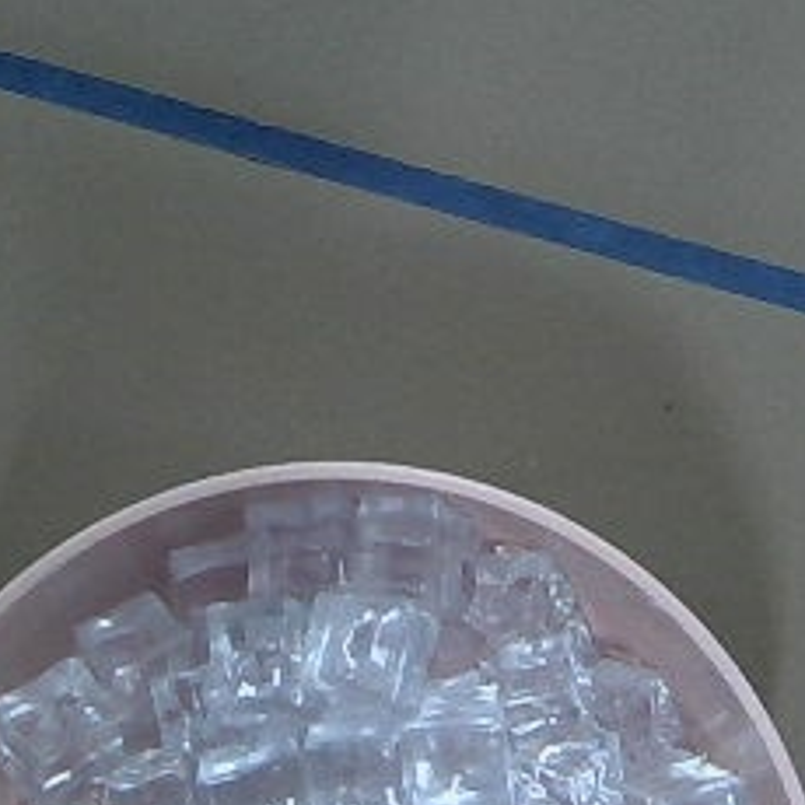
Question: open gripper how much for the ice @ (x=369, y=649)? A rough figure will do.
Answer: A gripper closing on the ice @ (x=369, y=649) needs an opening of about 3 centimeters.

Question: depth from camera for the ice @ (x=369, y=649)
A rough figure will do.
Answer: The ice @ (x=369, y=649) sits 36 centimeters from the camera.

